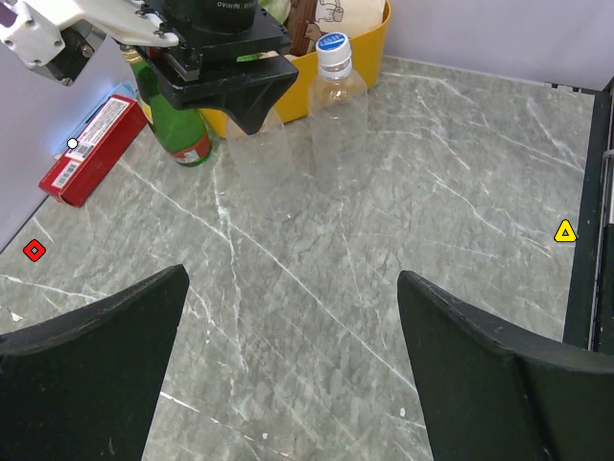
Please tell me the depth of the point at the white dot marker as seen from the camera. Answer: 55.4 centimeters
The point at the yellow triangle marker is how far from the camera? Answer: 45.0 centimeters
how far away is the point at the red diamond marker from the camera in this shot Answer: 52.3 centimeters
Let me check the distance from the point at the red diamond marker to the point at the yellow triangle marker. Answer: 70.1 centimeters
